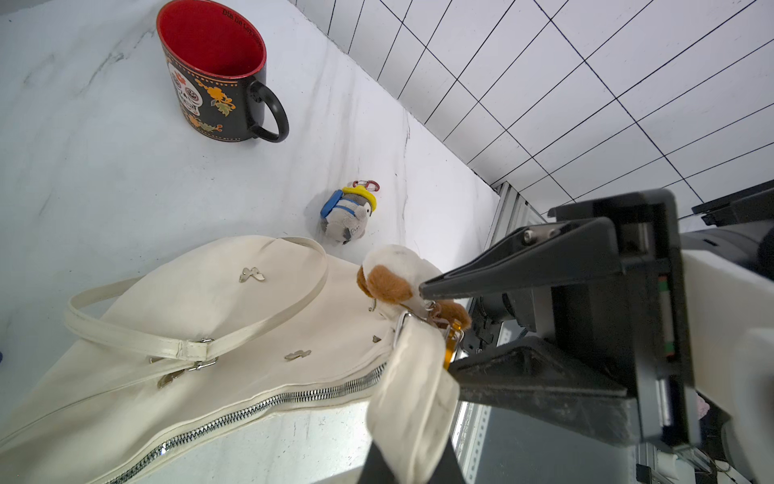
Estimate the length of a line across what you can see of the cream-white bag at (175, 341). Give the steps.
Physical size ≈ 16.5 cm
Edge pixels: (151, 271), (210, 439)
Size in pixels = √((210 - 151)² + (439 - 271)²) = 178 px
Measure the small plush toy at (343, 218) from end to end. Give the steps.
Physical size ≈ 8.7 cm
Edge pixels: (334, 240), (360, 184)
Size in pixels = √((360 - 334)² + (240 - 184)²) = 62 px
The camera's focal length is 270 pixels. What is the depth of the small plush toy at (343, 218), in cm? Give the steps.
Depth = focal length · physical size / size in pixels = 270 · 8.7 / 62 = 37.9 cm
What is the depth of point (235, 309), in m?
0.299
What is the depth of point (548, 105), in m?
0.499
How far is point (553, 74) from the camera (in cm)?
46.3
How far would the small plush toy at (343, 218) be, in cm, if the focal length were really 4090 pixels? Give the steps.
Depth = focal length · physical size / size in pixels = 4090 · 8.7 / 62 = 573.9 cm
